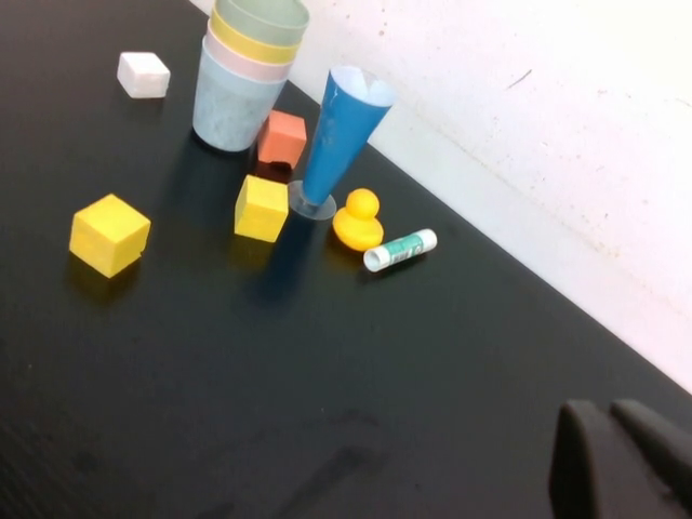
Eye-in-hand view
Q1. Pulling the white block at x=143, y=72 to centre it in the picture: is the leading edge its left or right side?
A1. right

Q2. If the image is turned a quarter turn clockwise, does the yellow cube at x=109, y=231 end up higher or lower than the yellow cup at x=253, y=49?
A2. higher

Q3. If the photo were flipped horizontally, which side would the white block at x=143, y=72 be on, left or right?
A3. right

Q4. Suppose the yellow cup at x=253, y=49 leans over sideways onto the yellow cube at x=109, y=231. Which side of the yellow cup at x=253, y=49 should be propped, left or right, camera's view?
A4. left

